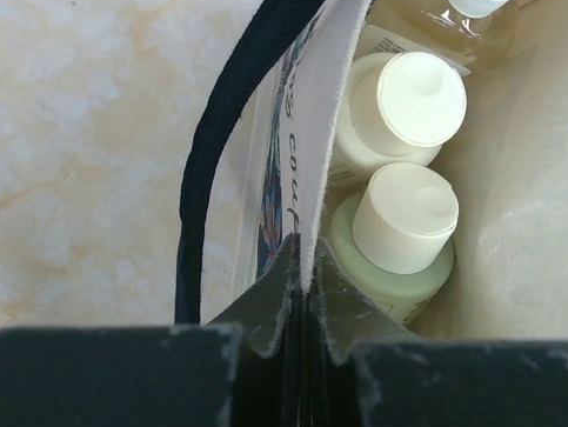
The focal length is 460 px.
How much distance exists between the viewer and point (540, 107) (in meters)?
0.211

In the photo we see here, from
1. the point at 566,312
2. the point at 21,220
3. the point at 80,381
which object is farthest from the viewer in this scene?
the point at 21,220

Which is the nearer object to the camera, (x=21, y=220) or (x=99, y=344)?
(x=99, y=344)

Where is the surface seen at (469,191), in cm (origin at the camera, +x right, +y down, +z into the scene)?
(9.8, -1.2, 23.8)

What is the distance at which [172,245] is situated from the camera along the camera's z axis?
33.6 centimetres

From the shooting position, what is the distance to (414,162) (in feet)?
0.724

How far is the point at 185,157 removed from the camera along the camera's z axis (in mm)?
339

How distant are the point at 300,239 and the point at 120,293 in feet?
0.762

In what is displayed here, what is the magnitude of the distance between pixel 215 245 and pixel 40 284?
0.120 m

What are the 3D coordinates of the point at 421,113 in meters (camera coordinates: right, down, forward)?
(0.063, -0.046, 0.207)

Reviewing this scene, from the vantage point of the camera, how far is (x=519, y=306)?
0.207 metres

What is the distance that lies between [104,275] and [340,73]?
10.57 inches

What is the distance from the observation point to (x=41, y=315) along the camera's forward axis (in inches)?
12.57

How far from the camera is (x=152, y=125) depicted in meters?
0.335

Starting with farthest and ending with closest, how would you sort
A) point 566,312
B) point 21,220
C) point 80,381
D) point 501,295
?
point 21,220, point 501,295, point 566,312, point 80,381

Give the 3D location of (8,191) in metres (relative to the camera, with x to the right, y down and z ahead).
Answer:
(-0.186, -0.015, 0.316)

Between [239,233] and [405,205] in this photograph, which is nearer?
[405,205]

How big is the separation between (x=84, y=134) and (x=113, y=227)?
0.225 feet

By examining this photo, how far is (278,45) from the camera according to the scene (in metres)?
0.139

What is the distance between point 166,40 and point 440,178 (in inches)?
9.05

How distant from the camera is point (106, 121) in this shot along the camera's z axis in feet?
1.078

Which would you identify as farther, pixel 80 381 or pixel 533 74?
pixel 533 74

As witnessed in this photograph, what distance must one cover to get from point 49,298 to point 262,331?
0.290 m
